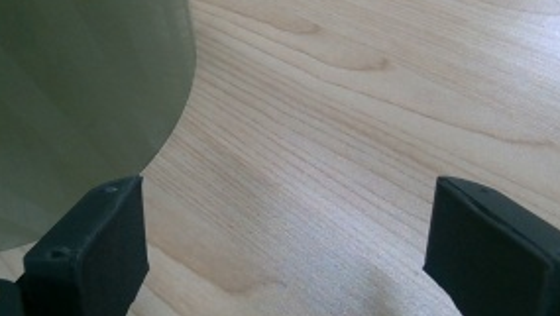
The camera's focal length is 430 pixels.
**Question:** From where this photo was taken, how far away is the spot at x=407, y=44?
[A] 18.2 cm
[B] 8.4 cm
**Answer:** [A] 18.2 cm

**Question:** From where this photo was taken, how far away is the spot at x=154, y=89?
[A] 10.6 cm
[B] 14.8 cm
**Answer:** [B] 14.8 cm

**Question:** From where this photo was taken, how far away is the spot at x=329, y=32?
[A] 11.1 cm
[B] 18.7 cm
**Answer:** [B] 18.7 cm

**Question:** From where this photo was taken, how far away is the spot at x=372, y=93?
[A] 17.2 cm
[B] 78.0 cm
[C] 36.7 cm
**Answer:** [A] 17.2 cm

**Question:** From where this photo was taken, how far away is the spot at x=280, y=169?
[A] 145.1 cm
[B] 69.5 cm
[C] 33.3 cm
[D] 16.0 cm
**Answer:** [D] 16.0 cm

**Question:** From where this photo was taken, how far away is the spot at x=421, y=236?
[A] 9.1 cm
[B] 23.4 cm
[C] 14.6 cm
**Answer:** [C] 14.6 cm

